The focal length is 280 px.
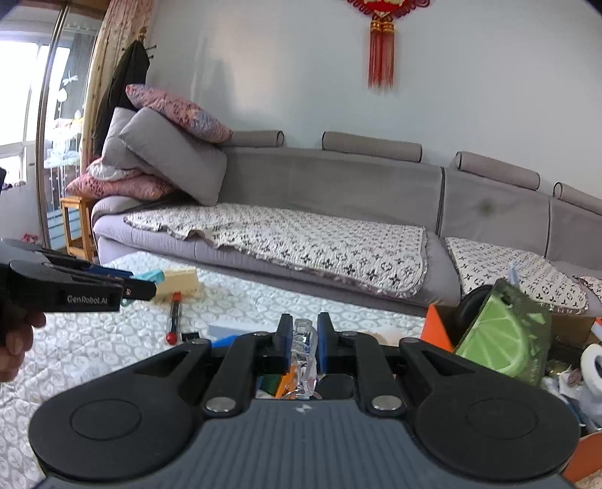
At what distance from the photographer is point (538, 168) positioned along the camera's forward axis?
929 mm

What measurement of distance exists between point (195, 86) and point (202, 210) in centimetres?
84.1

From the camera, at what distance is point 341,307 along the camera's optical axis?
343 mm

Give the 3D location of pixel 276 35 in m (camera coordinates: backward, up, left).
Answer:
(-1.073, 1.108, 0.151)

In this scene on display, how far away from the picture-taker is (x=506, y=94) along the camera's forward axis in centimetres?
87.4

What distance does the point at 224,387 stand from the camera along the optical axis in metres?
0.060

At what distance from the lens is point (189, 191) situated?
40.94 inches

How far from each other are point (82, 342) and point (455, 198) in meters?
1.223

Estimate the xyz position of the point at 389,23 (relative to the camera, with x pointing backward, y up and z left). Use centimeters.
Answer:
(-89.9, 106.3, -37.4)

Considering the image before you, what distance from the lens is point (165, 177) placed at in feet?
3.198

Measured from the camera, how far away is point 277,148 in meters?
1.203

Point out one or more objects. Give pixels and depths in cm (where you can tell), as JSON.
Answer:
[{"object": "green lime-print case", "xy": [500, 339], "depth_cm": 12.9}, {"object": "clear plastic clip", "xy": [304, 346]}, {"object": "box", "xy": [437, 327], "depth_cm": 17.6}, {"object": "red marker", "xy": [174, 316], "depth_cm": 28.4}]

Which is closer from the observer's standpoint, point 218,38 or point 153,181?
point 153,181

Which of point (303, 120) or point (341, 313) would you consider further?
point (303, 120)

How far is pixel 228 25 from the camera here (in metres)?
1.100

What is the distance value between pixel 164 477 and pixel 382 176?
3.861ft

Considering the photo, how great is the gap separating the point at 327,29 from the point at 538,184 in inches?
47.59

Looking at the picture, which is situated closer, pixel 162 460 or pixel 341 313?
pixel 162 460
